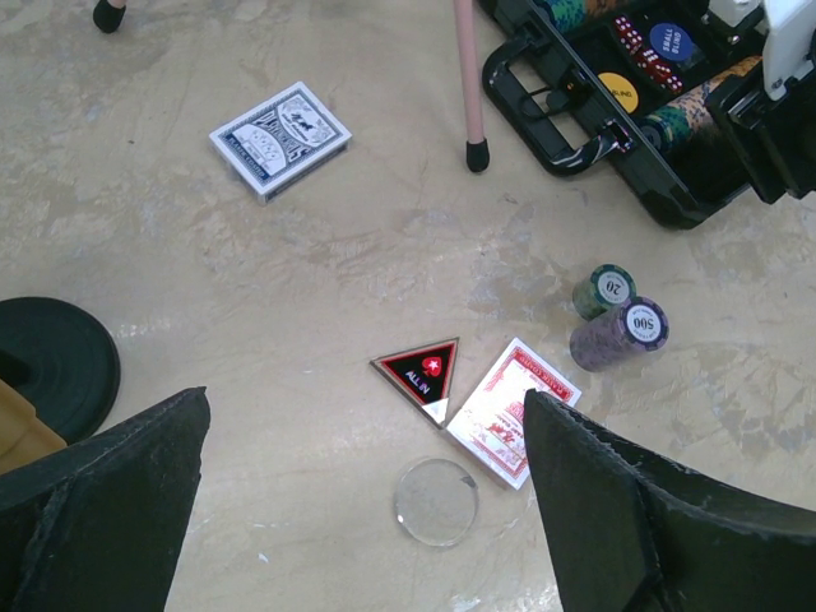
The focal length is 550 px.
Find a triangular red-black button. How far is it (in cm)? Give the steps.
Position in the image: (418, 369)
Endpoints: (414, 349), (432, 420)
Size in pixels = sqrt((432 - 414)^2 + (420 - 349)^2) = 73 px
True size ≈ 5.2 cm
Distance = focal length * true size / size in pixels = 550 * 5.2 / 73 = 39.2 cm
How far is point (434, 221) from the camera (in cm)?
45.0
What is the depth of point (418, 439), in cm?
39.1
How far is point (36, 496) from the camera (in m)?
0.077
